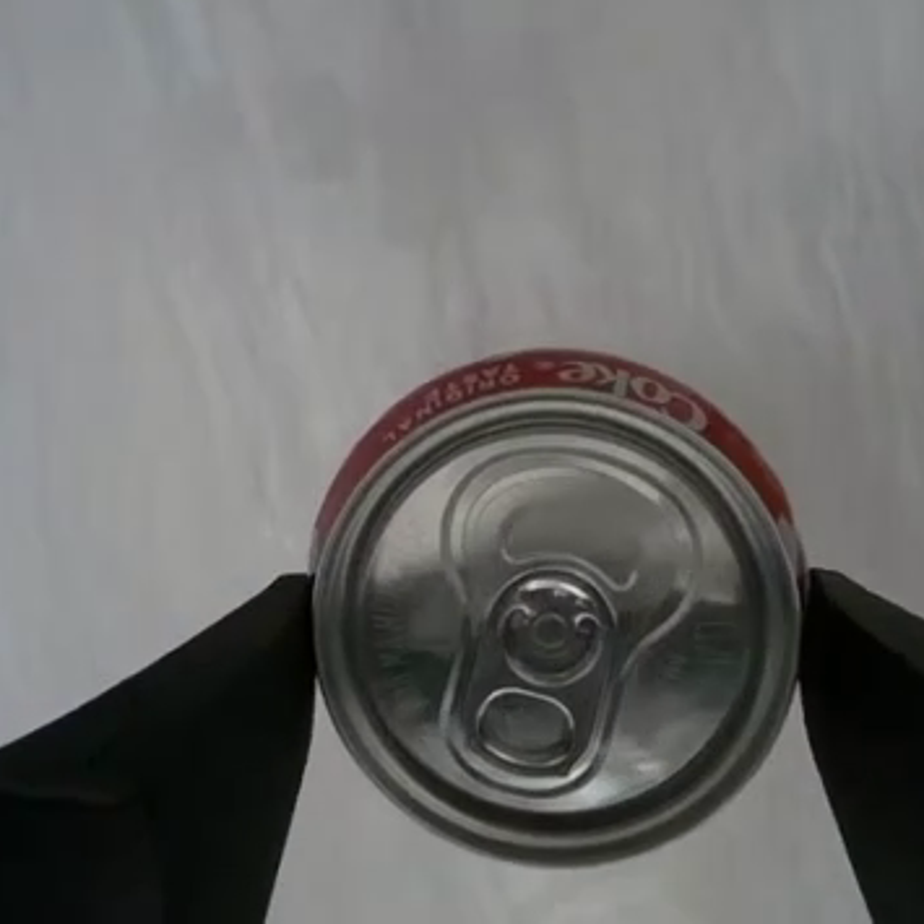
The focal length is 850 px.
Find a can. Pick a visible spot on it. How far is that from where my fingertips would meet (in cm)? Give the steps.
Where the fingertips would meet: at (535, 610), depth ≈ 11.0 cm
Can: at (558, 555), depth ≈ 9.6 cm
Forward = object depth − fingertip depth = 9.6 − 11.0 = -1.4 cm
Right of the fingertips ≈ 0.1 cm
Down from the fingertips ≈ -0.8 cm
Total distance = √(forward² + right² + down²) = √((-1.4)² + 0.1² + (-0.8)²) = 1.6 cm
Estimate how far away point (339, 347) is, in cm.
20.5
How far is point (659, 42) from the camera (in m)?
0.195
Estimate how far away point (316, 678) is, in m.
0.099
